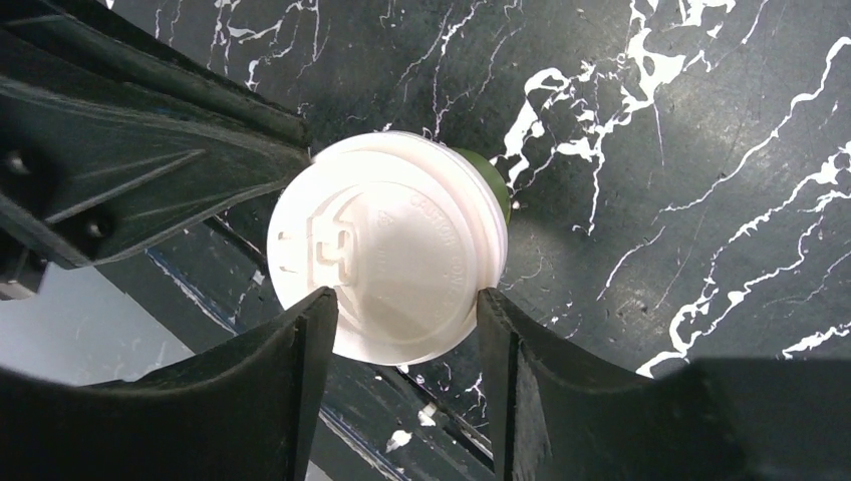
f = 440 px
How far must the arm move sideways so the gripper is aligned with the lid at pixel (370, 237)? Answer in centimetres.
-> 1.1 centimetres left.
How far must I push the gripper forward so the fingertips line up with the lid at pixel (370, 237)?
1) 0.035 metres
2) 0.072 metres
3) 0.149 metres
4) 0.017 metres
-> 4) 0.017 metres
